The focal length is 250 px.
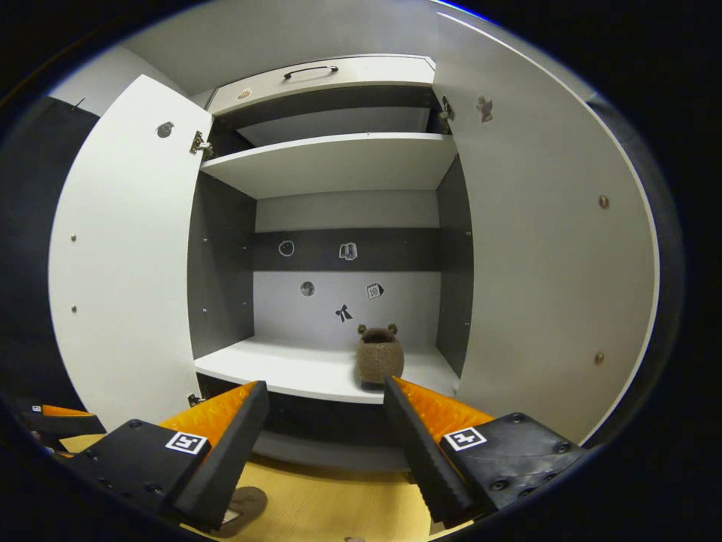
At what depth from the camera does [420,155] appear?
40.4 centimetres

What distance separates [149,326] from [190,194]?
0.28m

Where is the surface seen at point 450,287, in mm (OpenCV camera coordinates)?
(194, 38, 493)

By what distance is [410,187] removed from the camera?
1.868 feet

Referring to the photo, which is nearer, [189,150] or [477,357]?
[477,357]

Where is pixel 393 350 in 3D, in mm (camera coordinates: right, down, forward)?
(49, 126, 323)

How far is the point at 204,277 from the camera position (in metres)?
0.41

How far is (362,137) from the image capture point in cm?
35.5

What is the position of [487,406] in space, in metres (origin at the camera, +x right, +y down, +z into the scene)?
(0.149, 0.165, 0.200)

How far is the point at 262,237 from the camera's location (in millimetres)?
616

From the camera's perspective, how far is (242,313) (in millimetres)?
555

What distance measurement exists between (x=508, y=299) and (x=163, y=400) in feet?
1.69

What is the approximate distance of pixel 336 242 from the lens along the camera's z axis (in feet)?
1.98

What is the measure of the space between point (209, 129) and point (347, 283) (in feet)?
1.77

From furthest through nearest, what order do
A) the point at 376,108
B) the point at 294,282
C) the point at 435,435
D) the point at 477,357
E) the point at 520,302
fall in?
the point at 294,282 → the point at 376,108 → the point at 477,357 → the point at 520,302 → the point at 435,435

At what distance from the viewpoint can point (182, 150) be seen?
0.993 ft

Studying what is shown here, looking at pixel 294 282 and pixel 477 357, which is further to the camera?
pixel 294 282

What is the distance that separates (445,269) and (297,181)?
0.42 meters

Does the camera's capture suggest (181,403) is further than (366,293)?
No

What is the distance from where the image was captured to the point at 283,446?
1.145 feet

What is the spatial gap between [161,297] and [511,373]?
18.80 inches

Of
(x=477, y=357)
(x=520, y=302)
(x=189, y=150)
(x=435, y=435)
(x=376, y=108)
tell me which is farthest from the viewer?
(x=376, y=108)

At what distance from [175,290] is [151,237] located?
11.3 cm
